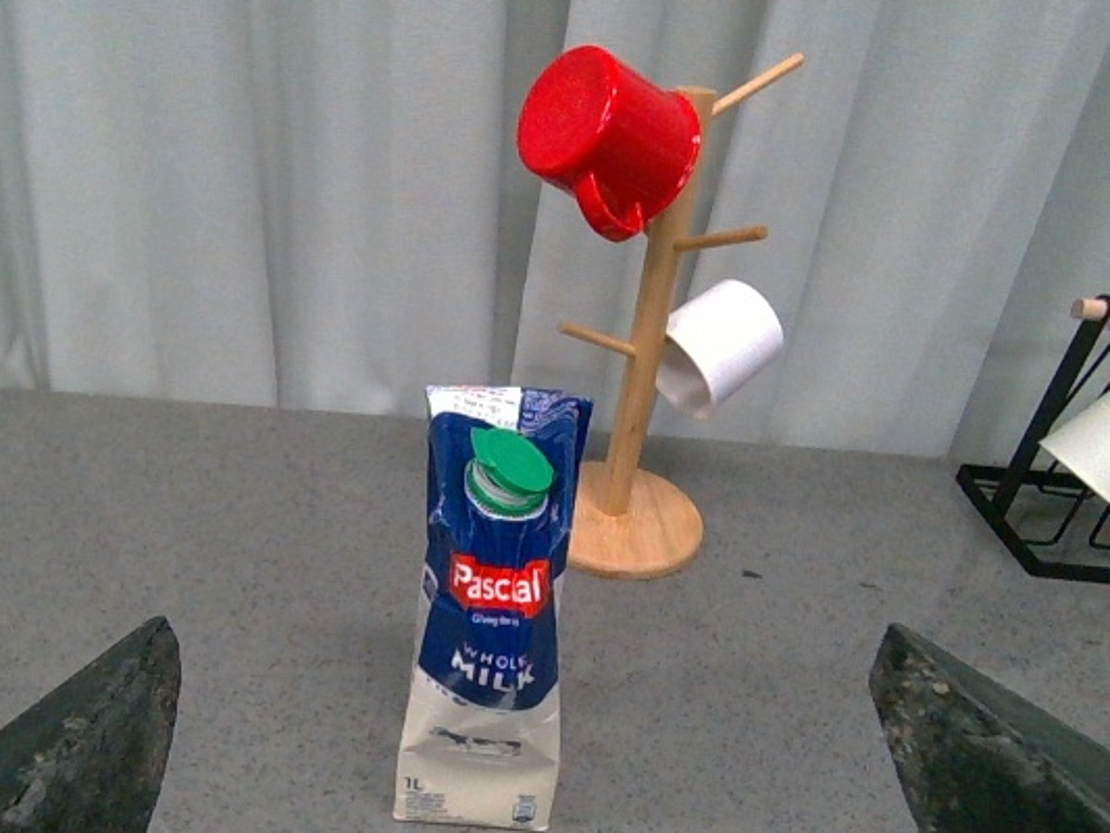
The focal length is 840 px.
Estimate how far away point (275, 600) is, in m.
0.519
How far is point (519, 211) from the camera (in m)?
0.631
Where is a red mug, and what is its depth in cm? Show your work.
Location: (607, 134)
Opposite edges: (541, 72), (675, 194)
Span in the image = sqrt((675 - 541)**2 + (194 - 72)**2) = 181 px
Real span ~ 9.2 cm
Distance from the camera = focal length * real span / span in the image = 840 * 9.2 / 181 = 42.7 cm
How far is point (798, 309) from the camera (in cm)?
64.9
